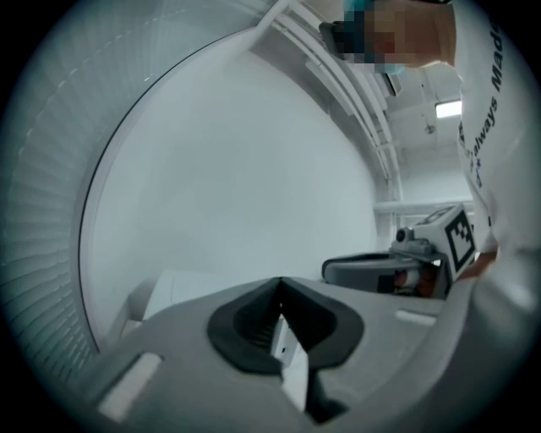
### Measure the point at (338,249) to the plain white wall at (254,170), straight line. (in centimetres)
They're about 111.0 cm apart.

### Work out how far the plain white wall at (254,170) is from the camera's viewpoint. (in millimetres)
678 mm or so.

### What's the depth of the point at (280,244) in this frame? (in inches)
Roughly 29.9 in from the viewpoint.

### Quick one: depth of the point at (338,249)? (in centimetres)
Maybe 119.9 cm.

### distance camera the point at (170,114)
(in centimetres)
Depth: 40.5 cm.

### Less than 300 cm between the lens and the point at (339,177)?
Yes.

